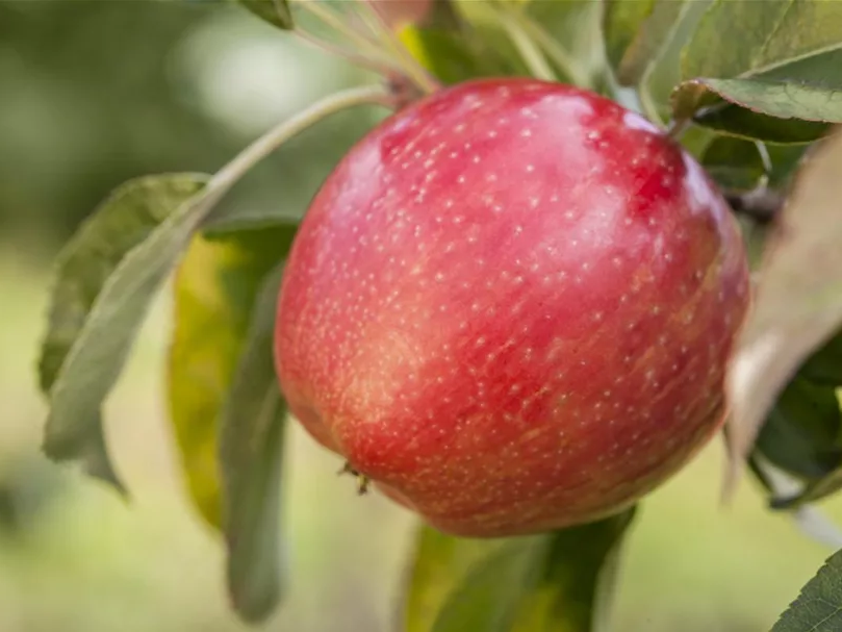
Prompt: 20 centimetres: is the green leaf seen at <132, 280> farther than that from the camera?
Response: yes

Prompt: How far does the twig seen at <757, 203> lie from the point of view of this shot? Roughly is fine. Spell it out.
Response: twenty-seven centimetres

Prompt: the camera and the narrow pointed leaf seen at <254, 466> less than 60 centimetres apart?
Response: yes

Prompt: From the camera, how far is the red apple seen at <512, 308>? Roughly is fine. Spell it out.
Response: twenty-four centimetres

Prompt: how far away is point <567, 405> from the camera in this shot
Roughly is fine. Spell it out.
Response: twenty-four centimetres

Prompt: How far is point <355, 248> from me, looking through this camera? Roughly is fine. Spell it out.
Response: twenty-five centimetres

